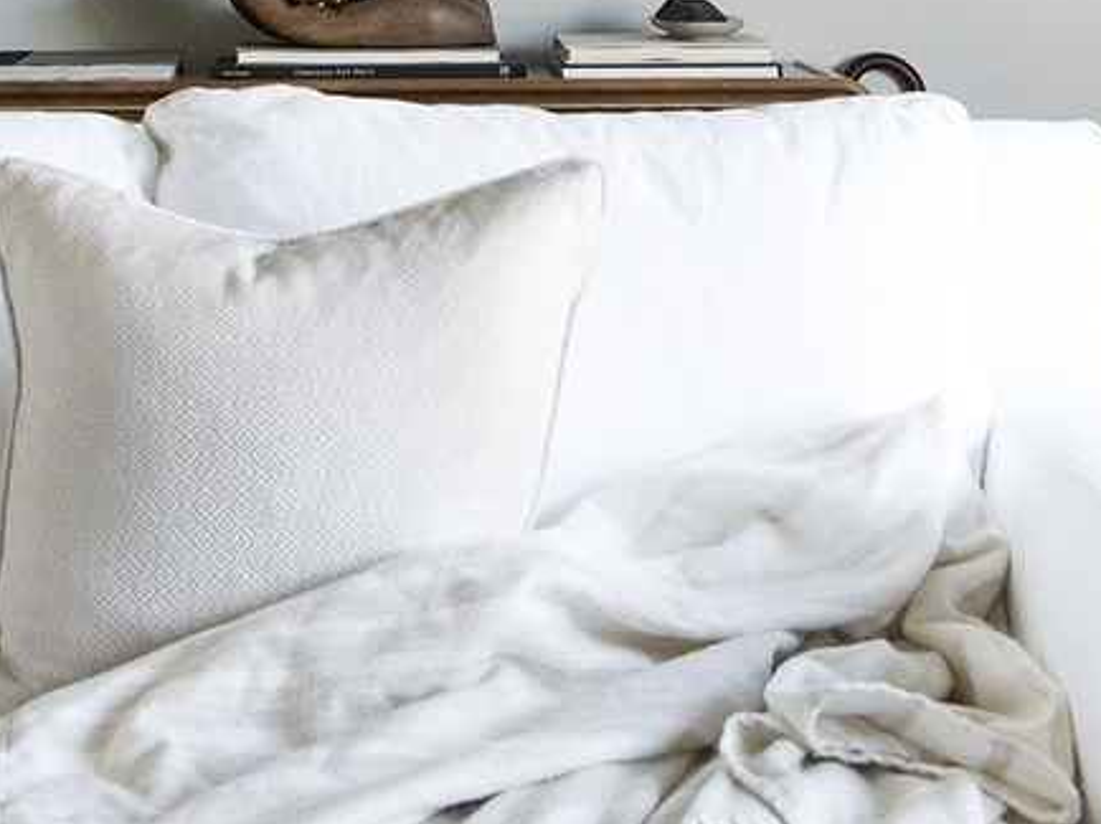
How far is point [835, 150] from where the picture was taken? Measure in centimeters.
Roughly 295.6 cm.
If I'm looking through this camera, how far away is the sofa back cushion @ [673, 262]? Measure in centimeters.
Roughly 290.5 cm.
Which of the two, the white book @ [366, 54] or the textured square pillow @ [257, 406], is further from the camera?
The white book.
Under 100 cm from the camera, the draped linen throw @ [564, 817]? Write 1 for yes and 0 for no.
0
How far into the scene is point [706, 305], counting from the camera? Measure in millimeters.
Roughly 2895 mm.
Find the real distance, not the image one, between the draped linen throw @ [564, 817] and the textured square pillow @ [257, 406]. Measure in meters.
Roughly 0.407 m.
